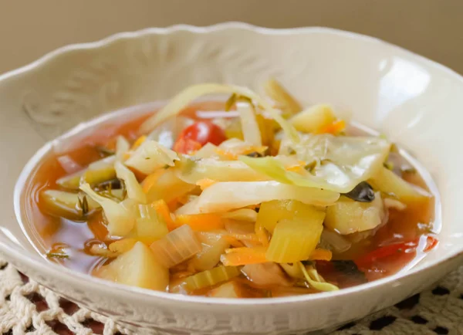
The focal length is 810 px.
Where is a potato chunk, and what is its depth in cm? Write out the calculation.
Location: (136, 269)
Opposite edges: (96, 270), (168, 273)
Apparent size = sqrt((168 - 96)^2 + (273 - 270)^2) = 72 px
Physical size ≈ 2.3 cm
Depth = focal length * physical size / apparent size = 810 * 2.3 / 72 = 25.9 cm
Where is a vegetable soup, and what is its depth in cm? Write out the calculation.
Location: (234, 200)
Opposite edges: (28, 197), (435, 200)
Apparent size = sqrt((435 - 28)^2 + (200 - 197)^2) = 407 px
Physical size ≈ 14.3 cm
Depth = focal length * physical size / apparent size = 810 * 14.3 / 407 = 28.5 cm
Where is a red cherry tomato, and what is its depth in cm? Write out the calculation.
Location: (199, 137)
Opposite edges: (174, 145), (221, 129)
Apparent size = sqrt((221 - 174)^2 + (145 - 129)^2) = 50 px
Physical size ≈ 2.0 cm
Depth = focal length * physical size / apparent size = 810 * 2.0 / 50 = 32.4 cm
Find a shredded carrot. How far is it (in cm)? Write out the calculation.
Location: (201, 221)
Opposite edges: (175, 221), (223, 222)
Apparent size = sqrt((223 - 175)^2 + (222 - 221)^2) = 48 px
Physical size ≈ 1.6 cm
Depth = focal length * physical size / apparent size = 810 * 1.6 / 48 = 27.0 cm
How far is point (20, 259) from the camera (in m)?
0.230
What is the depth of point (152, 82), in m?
0.391
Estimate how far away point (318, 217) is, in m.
0.263
